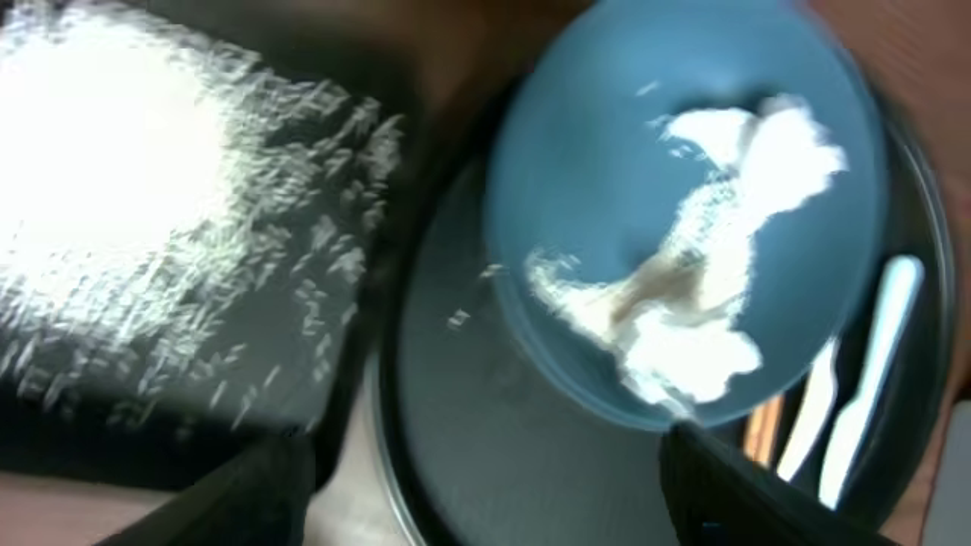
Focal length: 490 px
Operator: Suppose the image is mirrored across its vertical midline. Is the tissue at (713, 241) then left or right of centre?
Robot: left
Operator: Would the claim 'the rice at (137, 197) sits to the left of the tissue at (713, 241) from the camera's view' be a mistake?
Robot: no
